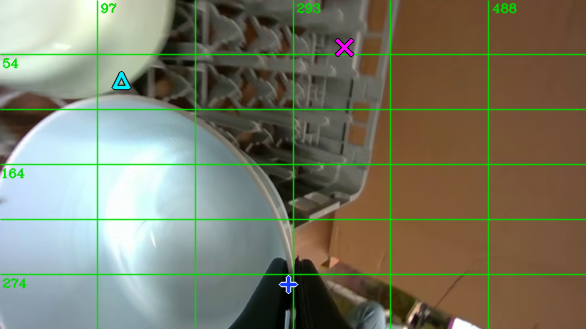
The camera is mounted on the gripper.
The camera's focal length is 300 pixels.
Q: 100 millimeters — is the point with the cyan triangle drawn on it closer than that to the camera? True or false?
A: false
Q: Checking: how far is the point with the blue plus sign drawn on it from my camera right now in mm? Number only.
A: 81
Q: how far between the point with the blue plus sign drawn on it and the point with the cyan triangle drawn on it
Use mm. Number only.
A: 141
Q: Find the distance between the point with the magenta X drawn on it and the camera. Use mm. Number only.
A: 402
